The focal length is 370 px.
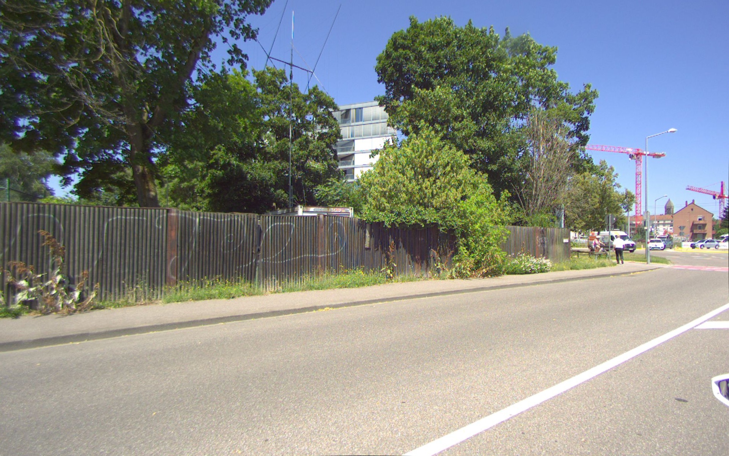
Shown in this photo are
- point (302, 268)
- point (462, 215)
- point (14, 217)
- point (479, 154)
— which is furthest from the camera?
point (479, 154)

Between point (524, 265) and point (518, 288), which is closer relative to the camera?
point (518, 288)

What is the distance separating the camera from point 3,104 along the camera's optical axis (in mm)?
12140

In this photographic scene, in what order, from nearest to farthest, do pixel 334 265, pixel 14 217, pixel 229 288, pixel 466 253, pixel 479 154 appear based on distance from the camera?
pixel 14 217 < pixel 229 288 < pixel 334 265 < pixel 466 253 < pixel 479 154

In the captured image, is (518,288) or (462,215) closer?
(518,288)

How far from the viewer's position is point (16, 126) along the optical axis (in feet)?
41.4

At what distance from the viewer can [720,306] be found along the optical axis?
8.23 meters

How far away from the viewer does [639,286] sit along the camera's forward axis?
39.3 feet

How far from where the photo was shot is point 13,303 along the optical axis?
271 inches

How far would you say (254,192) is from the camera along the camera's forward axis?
3077 cm

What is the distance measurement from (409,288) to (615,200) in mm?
32509

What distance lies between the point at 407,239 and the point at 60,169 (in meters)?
14.6

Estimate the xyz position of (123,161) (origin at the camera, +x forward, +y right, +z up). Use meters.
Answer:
(18.44, -12.02, 3.29)

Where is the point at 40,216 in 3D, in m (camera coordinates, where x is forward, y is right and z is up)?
(7.40, -6.47, 0.28)

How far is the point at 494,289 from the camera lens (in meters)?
10.9

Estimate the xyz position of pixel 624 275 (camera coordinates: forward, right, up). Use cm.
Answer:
(1547, 1063, -177)

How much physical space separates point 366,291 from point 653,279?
36.7ft

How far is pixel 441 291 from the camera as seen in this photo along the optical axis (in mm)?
10510

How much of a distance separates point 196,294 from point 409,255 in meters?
7.20

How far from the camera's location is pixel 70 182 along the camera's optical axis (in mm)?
17557

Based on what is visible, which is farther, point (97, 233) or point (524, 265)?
point (524, 265)

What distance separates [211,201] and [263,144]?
7641 mm

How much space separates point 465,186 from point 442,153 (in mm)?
1842
